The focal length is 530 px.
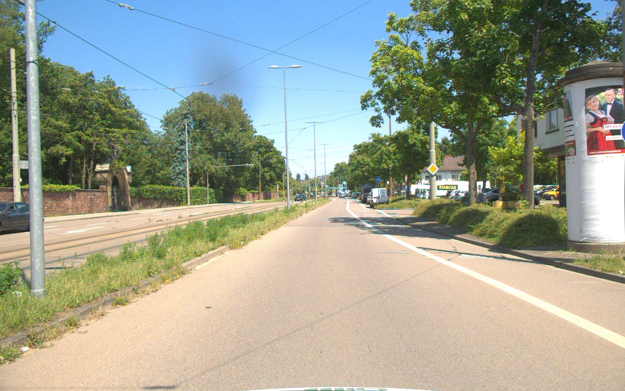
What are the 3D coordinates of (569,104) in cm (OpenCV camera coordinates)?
(591, -195, 1232)

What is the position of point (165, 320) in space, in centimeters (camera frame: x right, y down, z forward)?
(-186, 150, 642)

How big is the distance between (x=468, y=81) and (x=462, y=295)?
11.5m

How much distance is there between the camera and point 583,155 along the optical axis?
39.4ft

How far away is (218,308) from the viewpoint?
7080 mm

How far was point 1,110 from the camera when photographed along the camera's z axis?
49690mm

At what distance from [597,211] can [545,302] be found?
5577 mm

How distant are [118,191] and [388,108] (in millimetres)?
35302

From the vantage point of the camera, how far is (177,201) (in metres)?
66.7

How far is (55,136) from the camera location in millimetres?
47428

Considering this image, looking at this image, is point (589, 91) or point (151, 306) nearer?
point (151, 306)

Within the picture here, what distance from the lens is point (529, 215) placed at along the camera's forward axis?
14.6m

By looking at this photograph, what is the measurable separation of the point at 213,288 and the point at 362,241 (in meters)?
8.58

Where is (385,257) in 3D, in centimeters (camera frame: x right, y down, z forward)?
(161, 148, 1243)

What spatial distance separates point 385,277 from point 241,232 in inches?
320

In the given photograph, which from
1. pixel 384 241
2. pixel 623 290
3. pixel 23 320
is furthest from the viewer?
pixel 384 241

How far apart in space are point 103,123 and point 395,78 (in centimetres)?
3325

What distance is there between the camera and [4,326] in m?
5.31

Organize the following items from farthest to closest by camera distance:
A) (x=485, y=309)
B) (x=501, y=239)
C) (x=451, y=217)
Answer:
1. (x=451, y=217)
2. (x=501, y=239)
3. (x=485, y=309)

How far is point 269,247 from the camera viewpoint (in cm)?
1464

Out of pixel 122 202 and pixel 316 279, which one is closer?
pixel 316 279

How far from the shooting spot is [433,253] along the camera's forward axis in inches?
516

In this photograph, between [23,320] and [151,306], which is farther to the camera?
[151,306]
